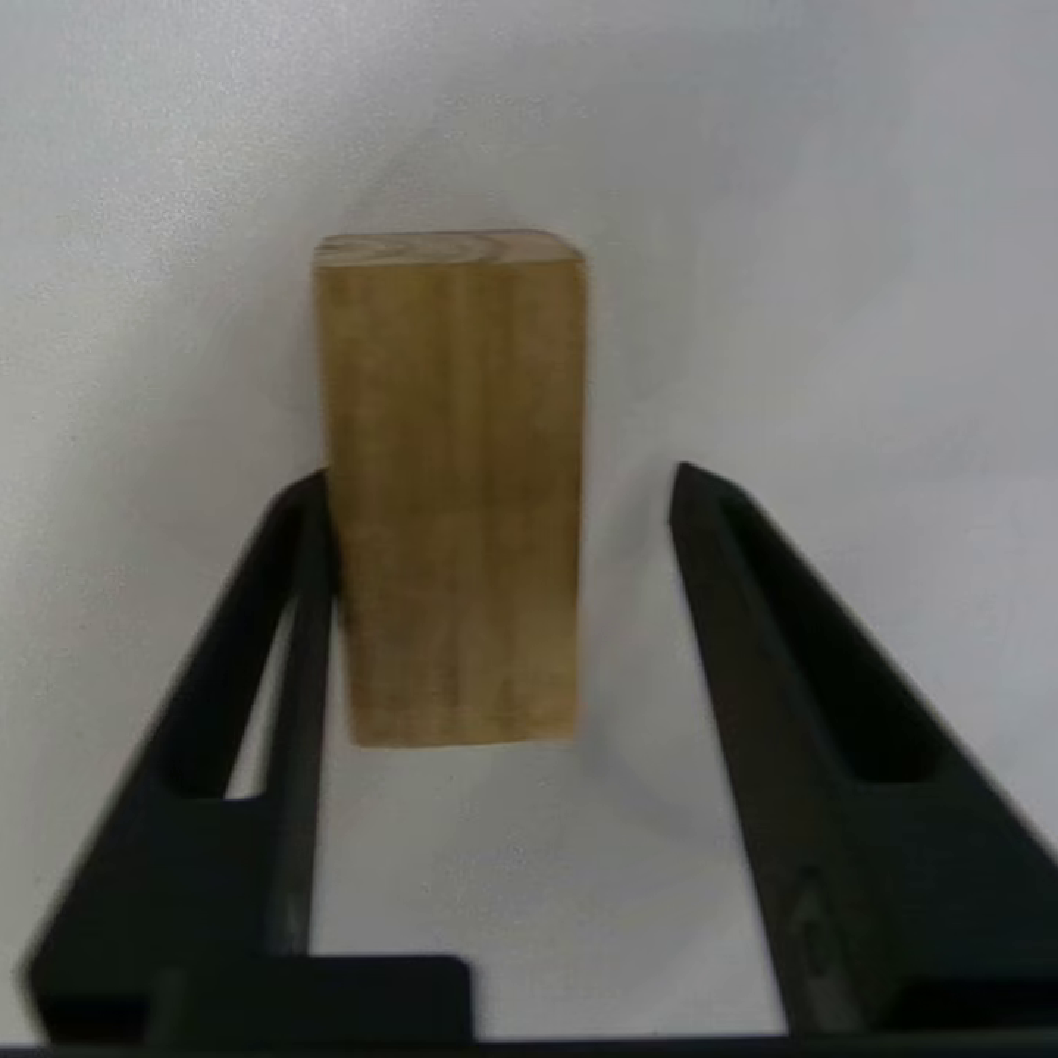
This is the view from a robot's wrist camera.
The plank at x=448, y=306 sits 0.111 m from the camera.
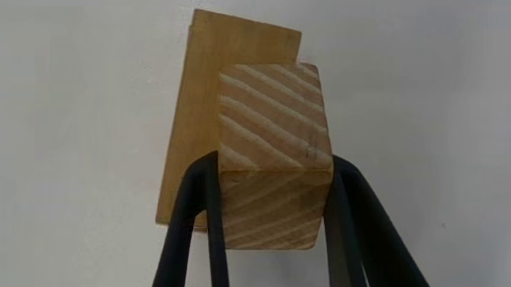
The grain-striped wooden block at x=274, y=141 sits 0.117 m from the camera.
